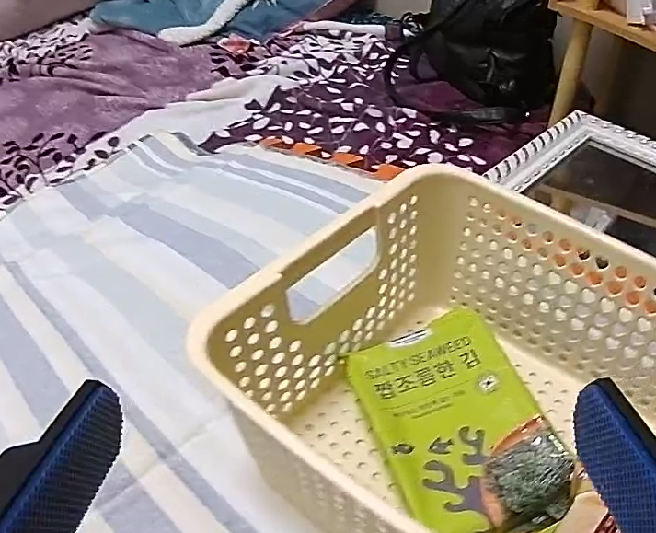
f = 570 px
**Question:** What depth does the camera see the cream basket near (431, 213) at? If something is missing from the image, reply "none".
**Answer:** ~0.336 m

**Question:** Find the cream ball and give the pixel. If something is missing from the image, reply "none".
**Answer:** none

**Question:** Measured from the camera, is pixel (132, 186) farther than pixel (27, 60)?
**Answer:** no

